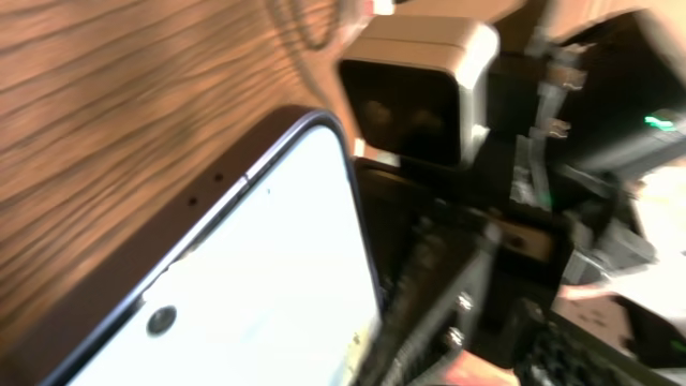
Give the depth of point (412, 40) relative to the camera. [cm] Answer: 10.0 cm
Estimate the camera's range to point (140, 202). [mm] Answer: 154 mm
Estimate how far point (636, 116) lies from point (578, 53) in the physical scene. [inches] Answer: 1.4 in
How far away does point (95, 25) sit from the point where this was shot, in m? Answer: 0.126 m
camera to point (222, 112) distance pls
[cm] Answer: 21.1 cm
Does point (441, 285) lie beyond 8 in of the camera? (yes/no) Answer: no
